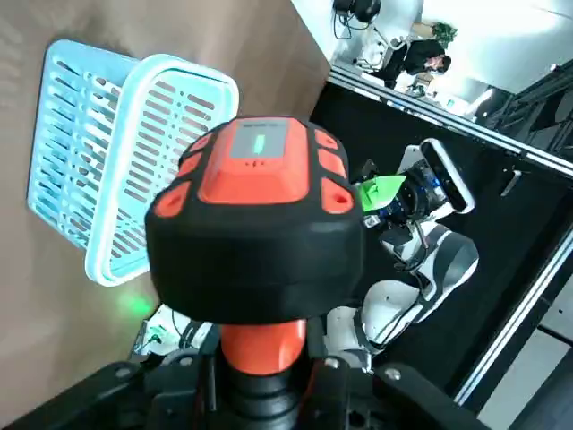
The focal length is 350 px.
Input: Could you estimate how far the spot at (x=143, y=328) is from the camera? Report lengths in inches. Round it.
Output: about 41 inches
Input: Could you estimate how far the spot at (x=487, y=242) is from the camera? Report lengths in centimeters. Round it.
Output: about 140 centimeters
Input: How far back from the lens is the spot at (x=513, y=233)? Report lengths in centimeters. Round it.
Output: about 137 centimeters
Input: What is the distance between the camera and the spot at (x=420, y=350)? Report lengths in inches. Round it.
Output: about 61 inches
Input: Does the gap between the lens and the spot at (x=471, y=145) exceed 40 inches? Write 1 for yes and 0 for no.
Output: 1
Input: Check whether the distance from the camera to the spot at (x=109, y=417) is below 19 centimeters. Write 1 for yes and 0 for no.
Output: 1
